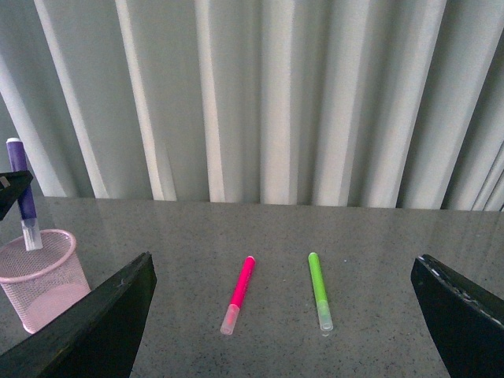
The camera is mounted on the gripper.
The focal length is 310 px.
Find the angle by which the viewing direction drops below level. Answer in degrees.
28

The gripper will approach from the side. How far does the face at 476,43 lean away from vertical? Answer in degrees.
4

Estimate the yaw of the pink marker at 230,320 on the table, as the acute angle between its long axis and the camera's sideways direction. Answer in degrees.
77

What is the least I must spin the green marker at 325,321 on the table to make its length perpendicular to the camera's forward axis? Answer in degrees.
89

